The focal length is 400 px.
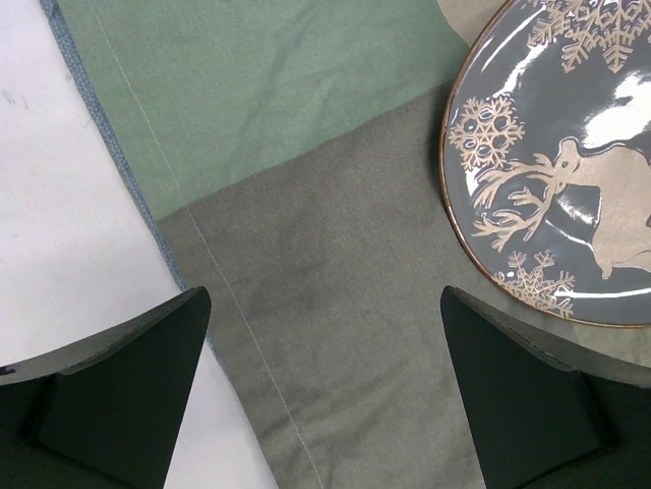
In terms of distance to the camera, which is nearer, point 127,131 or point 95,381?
point 95,381

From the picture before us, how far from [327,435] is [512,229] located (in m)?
0.164

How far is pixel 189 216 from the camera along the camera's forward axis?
23.0cm

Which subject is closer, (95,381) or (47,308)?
(95,381)

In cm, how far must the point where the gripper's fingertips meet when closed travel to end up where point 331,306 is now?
8.6

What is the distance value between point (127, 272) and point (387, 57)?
0.200m

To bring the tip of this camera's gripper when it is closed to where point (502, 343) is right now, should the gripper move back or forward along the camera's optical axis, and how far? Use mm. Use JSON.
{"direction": "back", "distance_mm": 52}

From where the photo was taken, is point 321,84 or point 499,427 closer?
point 499,427

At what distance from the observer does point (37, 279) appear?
8.98 inches

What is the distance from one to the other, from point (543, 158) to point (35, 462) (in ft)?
0.887

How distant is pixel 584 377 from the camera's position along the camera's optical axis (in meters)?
0.069

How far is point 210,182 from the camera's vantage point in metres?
0.231

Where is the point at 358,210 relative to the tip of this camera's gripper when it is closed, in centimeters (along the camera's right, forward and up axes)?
(2.0, 8.5, 4.1)

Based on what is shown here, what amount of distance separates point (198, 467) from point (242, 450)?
28 mm

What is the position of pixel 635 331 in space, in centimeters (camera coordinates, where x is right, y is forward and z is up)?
(19.6, 25.1, -5.1)

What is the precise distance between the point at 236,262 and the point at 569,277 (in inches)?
7.90

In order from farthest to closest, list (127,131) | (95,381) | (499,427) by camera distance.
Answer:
1. (127,131)
2. (499,427)
3. (95,381)

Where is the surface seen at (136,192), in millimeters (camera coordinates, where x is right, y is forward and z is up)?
(-110, 230, 34)

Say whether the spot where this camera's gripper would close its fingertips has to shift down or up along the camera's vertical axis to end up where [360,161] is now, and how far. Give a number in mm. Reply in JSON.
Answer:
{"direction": "up", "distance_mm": 70}

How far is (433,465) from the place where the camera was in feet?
0.790

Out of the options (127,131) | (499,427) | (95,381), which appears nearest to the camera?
(95,381)

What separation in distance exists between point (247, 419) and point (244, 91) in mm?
193

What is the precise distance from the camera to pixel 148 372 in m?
0.100

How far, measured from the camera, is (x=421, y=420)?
9.46 inches

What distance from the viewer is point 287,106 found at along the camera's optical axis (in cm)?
23.5

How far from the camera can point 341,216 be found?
23.4cm

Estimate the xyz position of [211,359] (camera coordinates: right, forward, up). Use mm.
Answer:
(-68, 234, -63)
